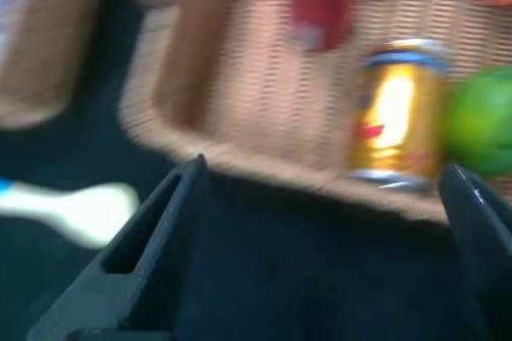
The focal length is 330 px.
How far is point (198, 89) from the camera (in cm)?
26.9
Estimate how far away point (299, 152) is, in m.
0.273
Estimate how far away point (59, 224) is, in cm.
26.8
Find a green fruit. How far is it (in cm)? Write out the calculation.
Position in the image: (493, 117)
Edges: (482, 70), (501, 175)
Apparent size = √((501 − 482)² + (175 − 70)²) = 107 px
Physical size ≈ 7.2 cm
Depth = focal length × physical size ÷ apparent size = 330 × 7.2 ÷ 107 = 22.2 cm
